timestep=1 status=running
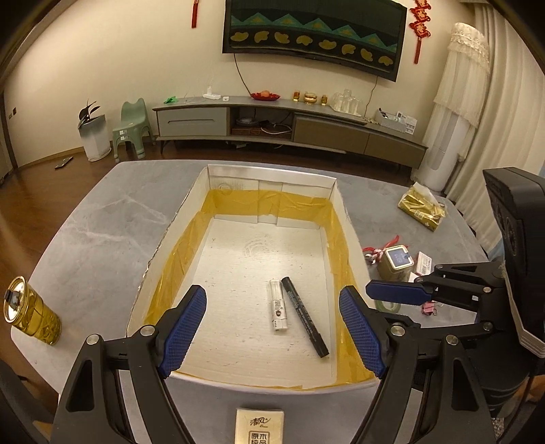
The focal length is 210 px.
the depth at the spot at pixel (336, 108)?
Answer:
1417 millimetres
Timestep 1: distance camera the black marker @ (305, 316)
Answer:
275 millimetres
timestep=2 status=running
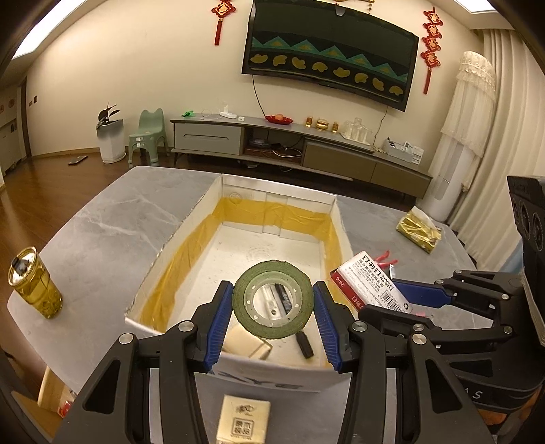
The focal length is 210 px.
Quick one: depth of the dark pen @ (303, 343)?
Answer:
262 millimetres
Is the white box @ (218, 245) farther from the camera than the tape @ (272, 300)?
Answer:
yes
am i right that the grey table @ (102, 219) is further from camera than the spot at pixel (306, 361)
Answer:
yes
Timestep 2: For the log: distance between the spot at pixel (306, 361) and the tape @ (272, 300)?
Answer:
108 millimetres
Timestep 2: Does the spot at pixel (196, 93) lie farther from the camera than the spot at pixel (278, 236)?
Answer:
yes
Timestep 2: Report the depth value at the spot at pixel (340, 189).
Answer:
1676 millimetres
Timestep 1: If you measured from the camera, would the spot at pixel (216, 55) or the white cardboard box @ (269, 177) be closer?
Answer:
the white cardboard box @ (269, 177)
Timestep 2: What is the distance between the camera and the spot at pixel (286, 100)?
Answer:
1548 millimetres
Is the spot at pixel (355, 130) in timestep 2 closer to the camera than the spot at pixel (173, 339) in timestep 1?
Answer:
no
